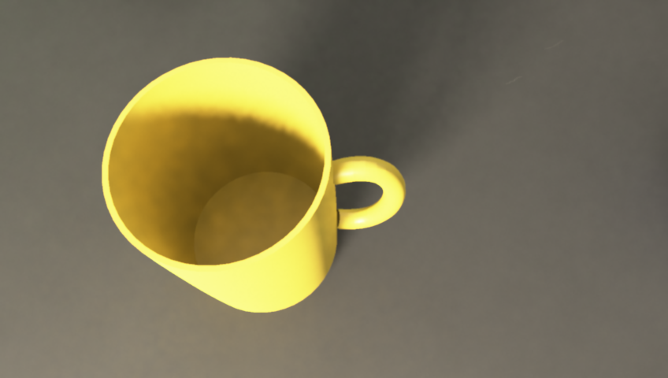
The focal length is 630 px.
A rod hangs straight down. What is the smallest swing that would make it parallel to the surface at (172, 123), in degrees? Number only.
1
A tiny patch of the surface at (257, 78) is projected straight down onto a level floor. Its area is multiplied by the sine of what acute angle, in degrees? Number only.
0
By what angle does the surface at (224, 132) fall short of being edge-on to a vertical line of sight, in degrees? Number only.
2
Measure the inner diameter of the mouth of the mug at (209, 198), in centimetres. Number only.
8.3
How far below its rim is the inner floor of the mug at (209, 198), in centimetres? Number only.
11.3
